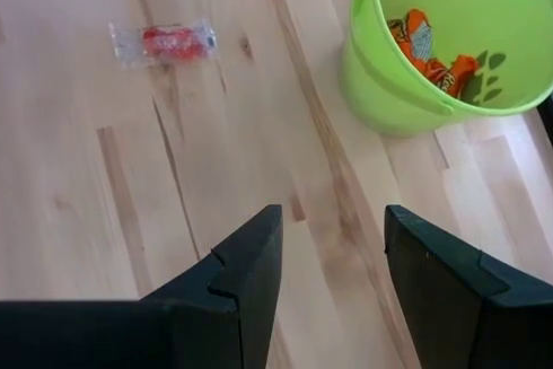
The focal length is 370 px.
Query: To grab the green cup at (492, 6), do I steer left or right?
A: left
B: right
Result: B
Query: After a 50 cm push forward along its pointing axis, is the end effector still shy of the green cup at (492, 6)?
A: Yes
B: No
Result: B
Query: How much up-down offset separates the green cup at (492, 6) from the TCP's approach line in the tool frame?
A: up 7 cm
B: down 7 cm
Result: A
